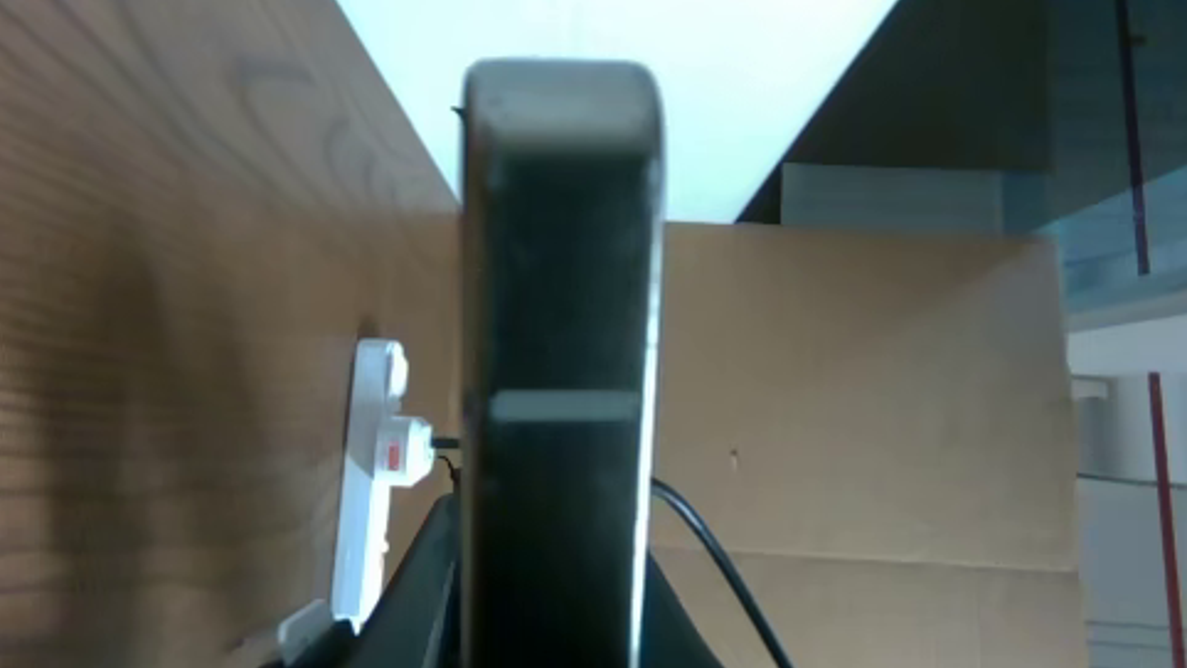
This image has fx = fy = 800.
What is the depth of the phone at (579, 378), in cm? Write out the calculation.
Physical span ≈ 1.4 cm
Edge pixels: (463, 378), (653, 379)
Span in the image = √((653 − 463)² + (379 − 378)²) = 190 px
Distance = focal length × physical span ÷ span in the image = 800 × 1.4 ÷ 190 = 5.9 cm
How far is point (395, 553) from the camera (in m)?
0.078
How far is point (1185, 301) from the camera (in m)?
1.474
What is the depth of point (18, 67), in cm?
24.1
